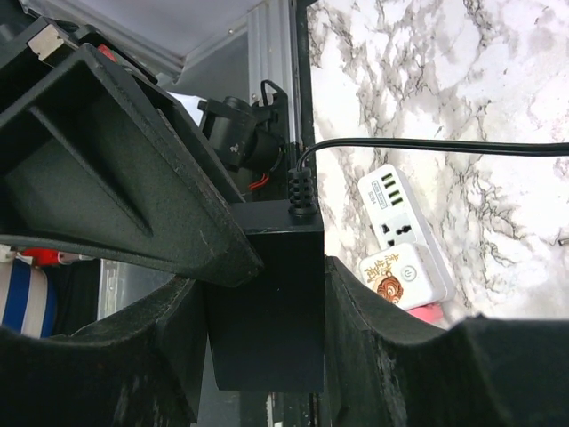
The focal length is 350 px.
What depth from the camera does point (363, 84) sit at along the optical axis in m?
0.466

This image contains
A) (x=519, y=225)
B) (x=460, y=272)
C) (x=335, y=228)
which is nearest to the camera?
(x=519, y=225)

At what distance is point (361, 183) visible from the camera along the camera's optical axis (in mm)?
413

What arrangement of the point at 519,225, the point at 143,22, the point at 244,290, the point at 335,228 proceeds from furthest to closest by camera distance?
the point at 143,22
the point at 335,228
the point at 519,225
the point at 244,290

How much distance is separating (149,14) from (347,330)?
723mm

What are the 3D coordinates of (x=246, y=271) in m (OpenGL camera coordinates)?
(-0.013, -0.018, -0.110)

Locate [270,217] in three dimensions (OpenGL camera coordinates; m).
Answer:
(-0.006, -0.001, -0.121)

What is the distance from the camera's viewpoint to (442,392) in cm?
4.1

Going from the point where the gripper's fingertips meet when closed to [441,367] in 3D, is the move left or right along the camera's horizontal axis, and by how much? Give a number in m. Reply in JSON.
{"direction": "right", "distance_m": 0.024}

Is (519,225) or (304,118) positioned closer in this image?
(519,225)

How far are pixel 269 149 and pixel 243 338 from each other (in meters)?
0.395

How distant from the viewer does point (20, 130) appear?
10.0 cm

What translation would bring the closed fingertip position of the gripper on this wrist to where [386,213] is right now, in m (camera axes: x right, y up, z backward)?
(0.116, 0.022, -0.241)

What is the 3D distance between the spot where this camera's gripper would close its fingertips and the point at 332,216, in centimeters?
32.6

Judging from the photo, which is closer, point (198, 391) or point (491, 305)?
point (198, 391)

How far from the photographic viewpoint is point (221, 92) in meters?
0.648

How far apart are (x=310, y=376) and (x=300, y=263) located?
4.9 centimetres

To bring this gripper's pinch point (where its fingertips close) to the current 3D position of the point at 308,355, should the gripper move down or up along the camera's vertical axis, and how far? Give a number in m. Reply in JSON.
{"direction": "down", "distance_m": 0.032}

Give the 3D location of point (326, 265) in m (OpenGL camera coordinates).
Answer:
(0.014, -0.018, -0.126)

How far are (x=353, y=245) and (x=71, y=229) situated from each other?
0.367 metres

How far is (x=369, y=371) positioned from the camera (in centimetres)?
6.2

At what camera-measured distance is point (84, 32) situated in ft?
0.369

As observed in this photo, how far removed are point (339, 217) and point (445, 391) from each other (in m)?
0.424

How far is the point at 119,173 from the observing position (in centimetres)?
10.8

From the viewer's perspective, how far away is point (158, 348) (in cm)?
7.4

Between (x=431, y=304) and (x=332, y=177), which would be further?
(x=332, y=177)

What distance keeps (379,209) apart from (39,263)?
1.070 meters
